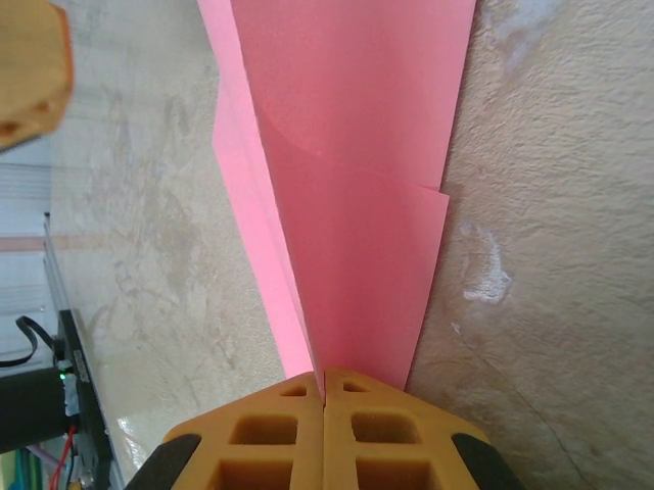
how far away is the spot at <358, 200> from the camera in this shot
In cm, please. I'd say 8.0 cm.
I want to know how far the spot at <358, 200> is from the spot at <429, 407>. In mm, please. 41 mm
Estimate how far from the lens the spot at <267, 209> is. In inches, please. Looks like 4.7 in.
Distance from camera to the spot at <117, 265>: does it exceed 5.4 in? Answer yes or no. yes
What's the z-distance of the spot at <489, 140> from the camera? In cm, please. I'd estimate 6.8 cm.
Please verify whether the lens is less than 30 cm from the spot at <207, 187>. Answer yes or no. yes
